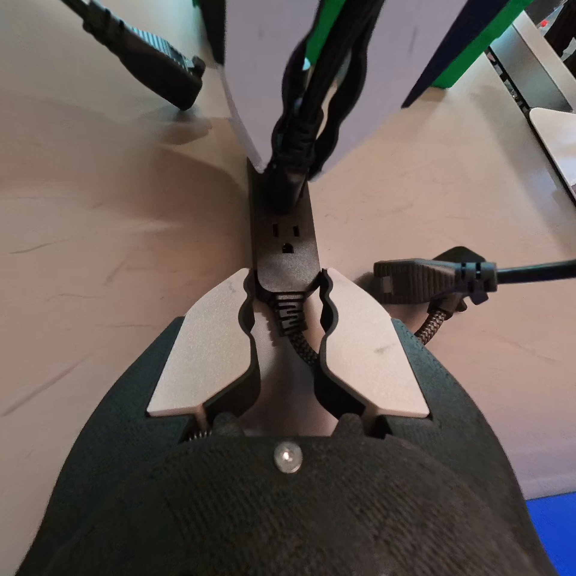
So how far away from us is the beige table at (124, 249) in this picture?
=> about 146 millimeters
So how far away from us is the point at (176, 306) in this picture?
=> about 142 millimeters
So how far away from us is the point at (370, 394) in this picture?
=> about 66 millimeters
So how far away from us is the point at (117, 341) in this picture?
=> about 130 millimeters
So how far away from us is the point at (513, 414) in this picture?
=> about 169 millimeters
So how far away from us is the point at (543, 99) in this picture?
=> about 333 millimeters
